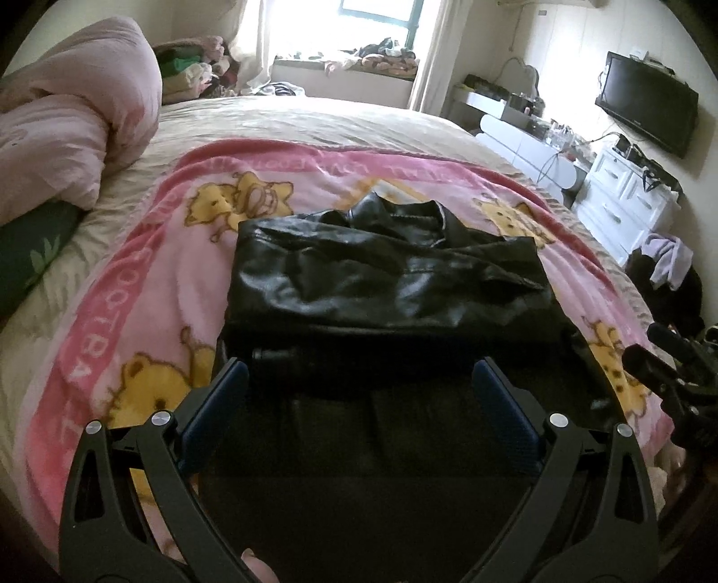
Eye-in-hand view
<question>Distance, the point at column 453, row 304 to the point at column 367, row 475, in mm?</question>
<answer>203 millimetres</answer>
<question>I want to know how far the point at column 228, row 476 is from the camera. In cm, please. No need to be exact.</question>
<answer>15 centimetres</answer>
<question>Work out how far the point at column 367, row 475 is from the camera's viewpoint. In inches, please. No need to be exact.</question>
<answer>7 inches</answer>
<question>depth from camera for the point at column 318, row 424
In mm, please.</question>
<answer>201 millimetres</answer>
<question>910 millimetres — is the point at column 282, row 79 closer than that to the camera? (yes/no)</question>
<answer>no</answer>
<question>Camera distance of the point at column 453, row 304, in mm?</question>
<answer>300 millimetres</answer>
